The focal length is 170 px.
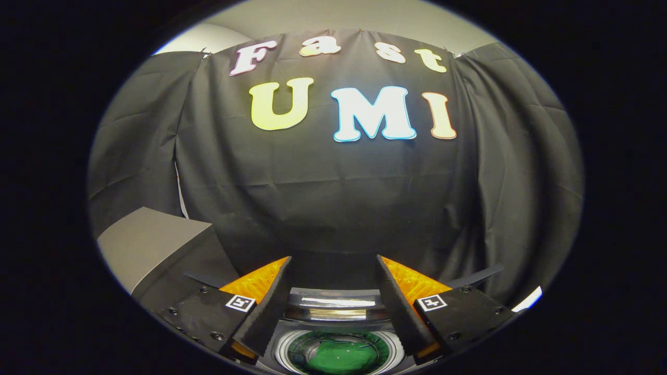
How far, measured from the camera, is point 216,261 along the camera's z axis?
21.3 centimetres

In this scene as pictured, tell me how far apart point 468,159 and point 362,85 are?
0.666 m

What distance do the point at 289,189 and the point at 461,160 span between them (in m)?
0.874

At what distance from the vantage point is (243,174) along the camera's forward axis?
70.4cm

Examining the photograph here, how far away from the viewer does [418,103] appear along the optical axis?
629 millimetres

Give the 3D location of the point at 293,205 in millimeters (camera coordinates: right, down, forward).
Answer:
(-198, 56, 735)

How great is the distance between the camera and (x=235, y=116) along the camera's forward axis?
636mm

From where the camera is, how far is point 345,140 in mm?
679

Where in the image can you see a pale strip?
(529, 300)

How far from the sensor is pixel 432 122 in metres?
0.655

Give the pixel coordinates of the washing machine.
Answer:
(333, 304)

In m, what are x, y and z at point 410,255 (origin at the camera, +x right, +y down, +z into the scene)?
(0.394, 0.382, 0.818)

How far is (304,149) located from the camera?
0.695 metres

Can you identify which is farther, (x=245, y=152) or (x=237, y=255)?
(x=237, y=255)

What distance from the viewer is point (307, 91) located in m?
0.640

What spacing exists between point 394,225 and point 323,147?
50.9 centimetres

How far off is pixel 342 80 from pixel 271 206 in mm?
748
